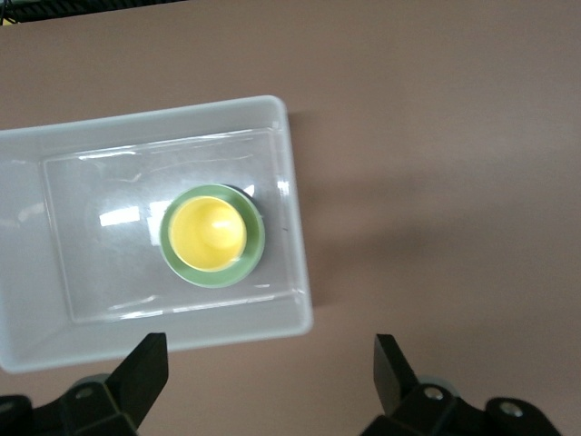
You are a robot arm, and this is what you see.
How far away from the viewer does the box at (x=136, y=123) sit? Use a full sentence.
The picture puts the box at (x=136, y=123) at a depth of 361mm.

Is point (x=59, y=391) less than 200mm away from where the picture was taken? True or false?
false

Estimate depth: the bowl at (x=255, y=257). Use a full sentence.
Along the camera's viewing axis, the bowl at (x=255, y=257) is 396mm out.

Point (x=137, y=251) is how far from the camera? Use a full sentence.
The camera depth at point (x=137, y=251) is 450mm.

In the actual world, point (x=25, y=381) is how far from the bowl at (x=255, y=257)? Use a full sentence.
A straight line from point (x=25, y=381) to the bowl at (x=255, y=257) would be 359mm long.

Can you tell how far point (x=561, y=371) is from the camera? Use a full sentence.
The distance between the camera and point (x=561, y=371) comes out to 473mm.

